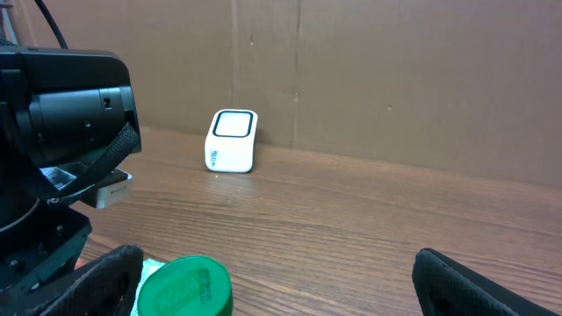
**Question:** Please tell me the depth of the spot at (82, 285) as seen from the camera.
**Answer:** Approx. 6.9 cm

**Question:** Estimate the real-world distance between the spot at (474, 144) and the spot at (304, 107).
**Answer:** Approx. 33.7 cm

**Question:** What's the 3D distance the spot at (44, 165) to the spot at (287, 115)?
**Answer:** Approx. 50.3 cm

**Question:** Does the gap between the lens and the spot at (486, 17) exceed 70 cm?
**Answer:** No

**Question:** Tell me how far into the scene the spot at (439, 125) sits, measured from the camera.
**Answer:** Approx. 54.5 cm

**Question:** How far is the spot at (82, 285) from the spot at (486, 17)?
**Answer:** Approx. 60.8 cm

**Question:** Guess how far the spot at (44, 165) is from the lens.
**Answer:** Approx. 16.5 cm

